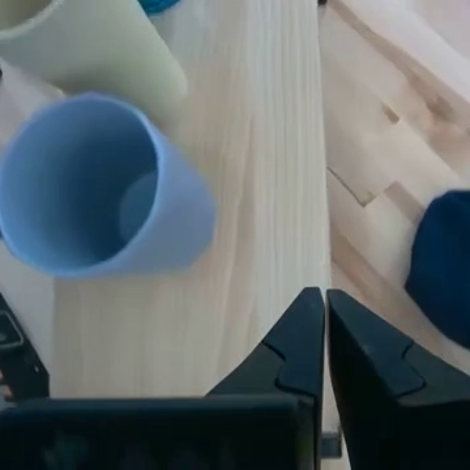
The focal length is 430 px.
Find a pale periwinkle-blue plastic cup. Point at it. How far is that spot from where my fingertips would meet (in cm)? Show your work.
Where the fingertips would meet: pixel (334, 307), depth ≈ 10.9 cm
Pale periwinkle-blue plastic cup: pixel (102, 210), depth ≈ 28.0 cm
Forward = object depth − fingertip depth = 28.0 − 10.9 = 17.1 cm
Right of the fingertips ≈ -13.6 cm
Down from the fingertips ≈ -3.4 cm
Distance = √(forward² + right² + down²) = √(17.1² + (-13.6)² + (-3.4)²) = 22.1 cm
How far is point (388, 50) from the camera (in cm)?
43.9
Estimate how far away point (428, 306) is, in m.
0.376
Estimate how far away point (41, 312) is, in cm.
46.0
